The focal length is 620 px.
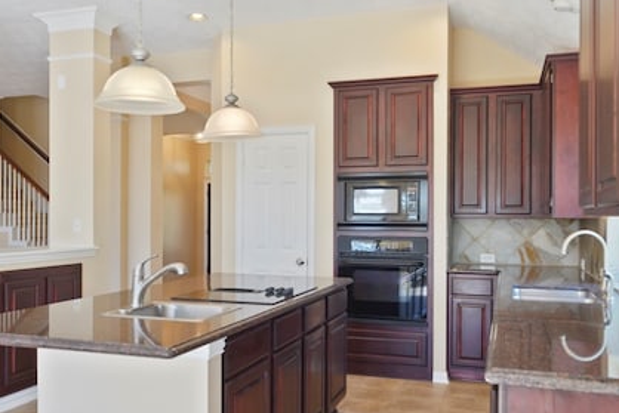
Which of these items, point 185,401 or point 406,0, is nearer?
point 185,401

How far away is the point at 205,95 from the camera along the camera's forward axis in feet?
26.3

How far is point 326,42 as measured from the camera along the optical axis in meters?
5.60

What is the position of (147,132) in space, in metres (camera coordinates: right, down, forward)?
(-1.82, -0.83, 6.85)

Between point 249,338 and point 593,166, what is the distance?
1520 millimetres

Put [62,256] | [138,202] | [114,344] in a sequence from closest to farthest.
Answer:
[114,344]
[62,256]
[138,202]

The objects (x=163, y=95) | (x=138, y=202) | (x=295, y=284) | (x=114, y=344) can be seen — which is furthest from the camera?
(x=138, y=202)

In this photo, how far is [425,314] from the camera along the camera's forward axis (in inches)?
202

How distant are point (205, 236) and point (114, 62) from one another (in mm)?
5863

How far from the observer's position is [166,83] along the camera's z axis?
10.5 ft

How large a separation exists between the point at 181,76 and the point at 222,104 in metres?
0.94

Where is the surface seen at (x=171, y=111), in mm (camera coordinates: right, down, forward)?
(-786, -536, 3481)

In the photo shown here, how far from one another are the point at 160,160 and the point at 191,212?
4921 mm

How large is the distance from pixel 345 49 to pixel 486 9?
1219 mm

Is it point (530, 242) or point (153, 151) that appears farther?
point (153, 151)

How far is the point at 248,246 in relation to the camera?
5.69 metres

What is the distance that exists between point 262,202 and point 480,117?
2.06m

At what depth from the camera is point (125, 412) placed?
7.66 ft

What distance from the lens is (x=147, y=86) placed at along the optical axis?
3.07m

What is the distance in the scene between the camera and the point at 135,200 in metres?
6.78

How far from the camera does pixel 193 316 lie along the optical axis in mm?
2923

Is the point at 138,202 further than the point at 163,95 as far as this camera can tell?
Yes

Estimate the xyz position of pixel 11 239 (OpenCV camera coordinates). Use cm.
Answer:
(-398, 43, 805)
